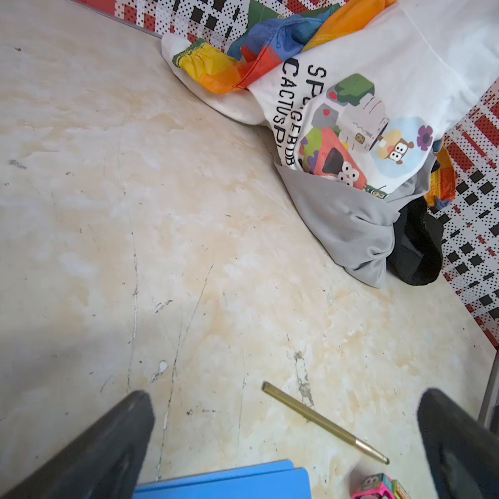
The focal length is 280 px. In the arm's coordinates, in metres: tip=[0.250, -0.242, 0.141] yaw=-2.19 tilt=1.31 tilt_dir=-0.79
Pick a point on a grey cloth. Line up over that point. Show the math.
Grey cloth: at (350, 219)
Going straight down, the gripper lands at: (168, 475)
Error right in the picture ≈ 0.152 m
Error up in the picture ≈ 0.262 m
Picture right, in the arm's axes = (cos(yaw), sin(yaw)) = (cos(-2.19), sin(-2.19)) = (-0.580, -0.814)
Picture up, in the arm's axes = (-sin(yaw), cos(yaw)) = (0.814, -0.580)
Move = error right * picture right + error up * picture up = 0.152 * (-0.580, -0.814) + 0.262 * (0.814, -0.580) = (0.125, -0.276) m
Target = tip + move = (0.250, -0.242) + (0.125, -0.276) = (0.375, -0.518) m
Length of the move = sqrt(0.125^2 + (-0.276)^2) = 0.303 m
Lined up to begin with (within 0.02 m)? 0.303 >= 0.02, so no
